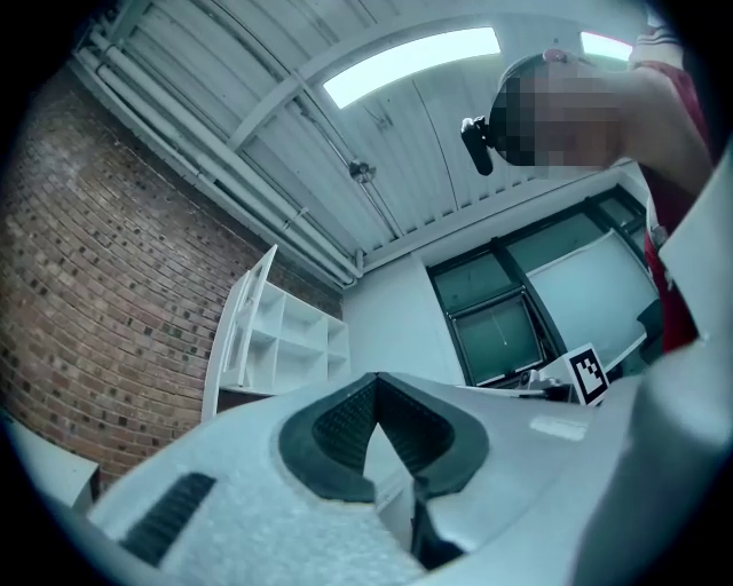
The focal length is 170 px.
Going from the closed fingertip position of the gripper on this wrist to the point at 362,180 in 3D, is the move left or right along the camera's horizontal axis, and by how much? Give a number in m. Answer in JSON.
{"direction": "left", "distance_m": 0.055}

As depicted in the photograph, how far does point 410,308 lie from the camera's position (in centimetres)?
171.2

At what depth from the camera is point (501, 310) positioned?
1.568 m

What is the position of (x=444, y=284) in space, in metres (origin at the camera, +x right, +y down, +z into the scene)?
(0.939, -0.085, 2.037)

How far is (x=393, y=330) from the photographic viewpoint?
169.3cm

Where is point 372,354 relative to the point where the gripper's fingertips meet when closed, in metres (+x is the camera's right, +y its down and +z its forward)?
(0.029, 0.581, 1.565)

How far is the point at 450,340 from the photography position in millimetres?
1369

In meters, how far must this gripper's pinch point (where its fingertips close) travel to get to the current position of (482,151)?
0.368

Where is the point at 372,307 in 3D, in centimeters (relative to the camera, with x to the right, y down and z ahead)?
(4.2, 18.3, 195.3)

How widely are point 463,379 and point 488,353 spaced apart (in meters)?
0.541

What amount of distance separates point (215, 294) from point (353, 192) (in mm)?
1463

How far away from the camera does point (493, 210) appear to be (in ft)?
5.151

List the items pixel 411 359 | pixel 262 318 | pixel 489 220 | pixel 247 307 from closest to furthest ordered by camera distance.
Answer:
pixel 247 307 < pixel 262 318 < pixel 411 359 < pixel 489 220

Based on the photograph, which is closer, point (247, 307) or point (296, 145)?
point (247, 307)

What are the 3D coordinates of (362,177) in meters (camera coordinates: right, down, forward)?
(-0.047, -0.796, 1.083)

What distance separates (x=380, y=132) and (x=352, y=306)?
1.826 meters

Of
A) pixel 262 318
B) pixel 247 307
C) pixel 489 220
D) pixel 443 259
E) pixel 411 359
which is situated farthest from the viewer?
pixel 443 259

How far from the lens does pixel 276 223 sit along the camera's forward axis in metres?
1.300

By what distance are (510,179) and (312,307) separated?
8.083ft

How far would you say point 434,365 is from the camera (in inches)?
52.69

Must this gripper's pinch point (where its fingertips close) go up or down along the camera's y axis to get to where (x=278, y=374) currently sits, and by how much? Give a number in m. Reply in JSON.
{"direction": "down", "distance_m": 0.534}

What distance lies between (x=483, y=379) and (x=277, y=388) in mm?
1820

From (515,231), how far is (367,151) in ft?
6.410

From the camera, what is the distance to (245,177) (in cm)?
93.9

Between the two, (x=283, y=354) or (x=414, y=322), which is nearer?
(x=283, y=354)

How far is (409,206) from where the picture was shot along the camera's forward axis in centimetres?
173.2
